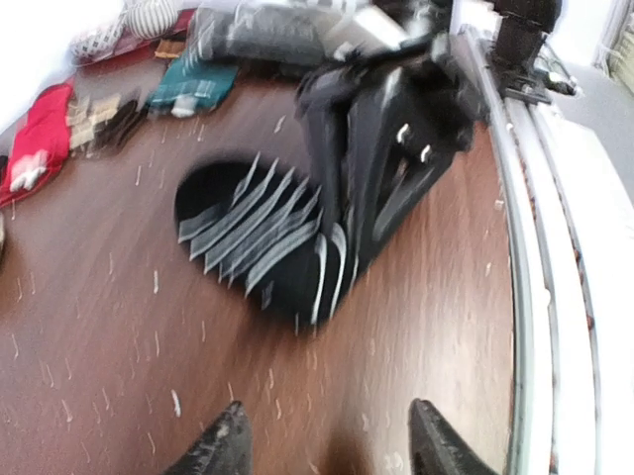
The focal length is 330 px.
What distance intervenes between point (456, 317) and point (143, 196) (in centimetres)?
22.6

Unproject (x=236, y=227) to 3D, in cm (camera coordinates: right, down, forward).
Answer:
(-4.9, -1.1, 17.9)

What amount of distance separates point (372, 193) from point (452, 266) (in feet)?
0.233

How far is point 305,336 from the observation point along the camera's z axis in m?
0.157

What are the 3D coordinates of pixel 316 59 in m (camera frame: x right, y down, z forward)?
(-0.004, -0.073, 0.117)

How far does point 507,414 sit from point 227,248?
0.165 m

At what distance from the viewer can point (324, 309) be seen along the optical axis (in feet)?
0.481

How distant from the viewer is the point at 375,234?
0.512ft

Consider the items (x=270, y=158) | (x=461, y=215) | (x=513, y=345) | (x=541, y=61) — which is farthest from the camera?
(x=541, y=61)

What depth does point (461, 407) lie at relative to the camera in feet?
0.434

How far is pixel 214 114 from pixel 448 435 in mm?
310

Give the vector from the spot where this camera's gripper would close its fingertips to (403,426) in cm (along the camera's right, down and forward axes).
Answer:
(3.3, 2.6, 3.6)

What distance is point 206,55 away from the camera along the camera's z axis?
99mm

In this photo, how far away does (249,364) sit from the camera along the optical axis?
14.8 centimetres

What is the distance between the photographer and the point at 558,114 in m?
0.289

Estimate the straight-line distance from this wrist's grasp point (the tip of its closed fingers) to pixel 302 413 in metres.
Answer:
0.047

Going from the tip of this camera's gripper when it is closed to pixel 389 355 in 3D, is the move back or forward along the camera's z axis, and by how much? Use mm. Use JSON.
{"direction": "forward", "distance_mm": 57}

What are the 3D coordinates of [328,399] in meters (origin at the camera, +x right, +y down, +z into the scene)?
(0.001, 0.068, 0.138)

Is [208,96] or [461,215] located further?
[208,96]

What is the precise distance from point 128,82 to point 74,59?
251 millimetres

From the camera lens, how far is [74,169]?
9.97 inches

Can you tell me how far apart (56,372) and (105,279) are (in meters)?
0.067

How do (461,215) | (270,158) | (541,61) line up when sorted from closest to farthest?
(461,215)
(270,158)
(541,61)

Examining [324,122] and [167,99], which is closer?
[324,122]

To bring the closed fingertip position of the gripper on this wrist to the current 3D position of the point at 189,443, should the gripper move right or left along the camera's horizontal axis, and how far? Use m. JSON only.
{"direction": "left", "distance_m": 0.063}

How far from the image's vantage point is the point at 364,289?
0.565ft
